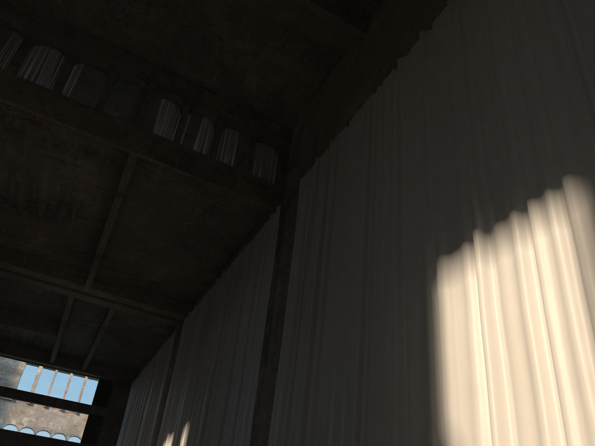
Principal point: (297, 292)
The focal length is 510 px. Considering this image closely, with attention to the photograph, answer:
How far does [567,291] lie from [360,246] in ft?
12.0

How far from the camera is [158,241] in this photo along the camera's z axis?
14970mm

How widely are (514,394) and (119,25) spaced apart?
11.5 metres

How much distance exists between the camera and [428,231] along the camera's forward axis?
6.12 metres

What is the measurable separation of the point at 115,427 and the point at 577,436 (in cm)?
2392

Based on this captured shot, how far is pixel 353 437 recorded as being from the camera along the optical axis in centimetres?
610

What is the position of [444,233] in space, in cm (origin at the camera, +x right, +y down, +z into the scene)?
(168, -67, 581)

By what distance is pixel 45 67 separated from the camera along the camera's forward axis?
36.6ft

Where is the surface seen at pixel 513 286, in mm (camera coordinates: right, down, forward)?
(1971, -55, 4662)

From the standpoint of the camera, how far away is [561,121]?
4.74 meters

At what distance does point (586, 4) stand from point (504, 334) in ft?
10.8

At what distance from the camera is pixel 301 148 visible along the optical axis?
12.3 meters

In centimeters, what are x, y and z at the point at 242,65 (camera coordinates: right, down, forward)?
(-131, -534, 1206)

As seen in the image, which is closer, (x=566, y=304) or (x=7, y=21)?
(x=566, y=304)

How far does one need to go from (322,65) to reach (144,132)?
4369mm

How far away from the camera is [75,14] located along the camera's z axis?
11311mm

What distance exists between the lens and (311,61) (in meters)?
11.8

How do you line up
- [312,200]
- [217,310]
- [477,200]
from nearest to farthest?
[477,200] → [312,200] → [217,310]

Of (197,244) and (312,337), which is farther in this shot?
(197,244)

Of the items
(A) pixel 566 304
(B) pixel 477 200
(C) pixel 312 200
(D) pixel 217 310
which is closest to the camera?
(A) pixel 566 304

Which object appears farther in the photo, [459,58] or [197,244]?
[197,244]

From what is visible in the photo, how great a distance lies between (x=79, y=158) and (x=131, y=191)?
1.45 m

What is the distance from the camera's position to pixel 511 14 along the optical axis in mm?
5914
